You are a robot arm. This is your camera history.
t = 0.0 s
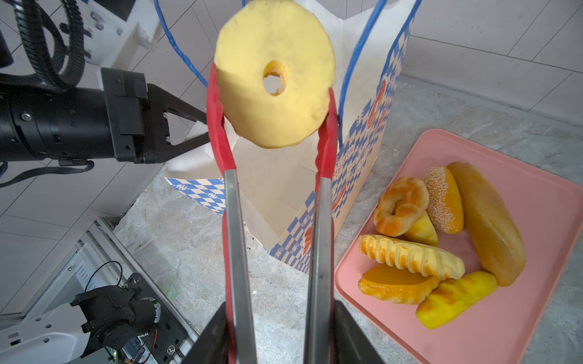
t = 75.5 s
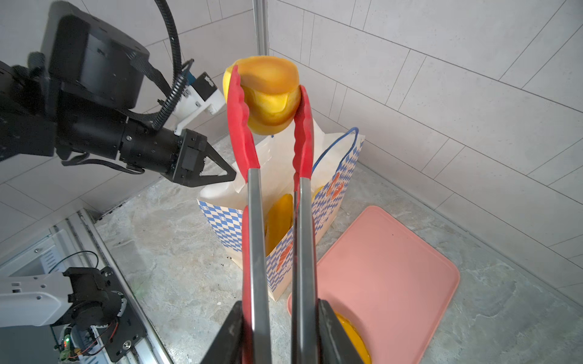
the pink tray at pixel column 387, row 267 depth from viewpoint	52 cm
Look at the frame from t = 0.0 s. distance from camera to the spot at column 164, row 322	43 cm
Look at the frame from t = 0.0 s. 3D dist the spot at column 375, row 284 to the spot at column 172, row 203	49 cm
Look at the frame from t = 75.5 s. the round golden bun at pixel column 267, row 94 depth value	13 cm
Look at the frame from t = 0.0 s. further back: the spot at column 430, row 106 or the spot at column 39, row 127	the spot at column 430, row 106
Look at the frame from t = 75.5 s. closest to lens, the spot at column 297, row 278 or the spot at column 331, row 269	the spot at column 297, row 278
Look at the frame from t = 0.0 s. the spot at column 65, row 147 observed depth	17 cm
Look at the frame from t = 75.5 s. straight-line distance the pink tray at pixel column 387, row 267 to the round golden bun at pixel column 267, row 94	54 cm
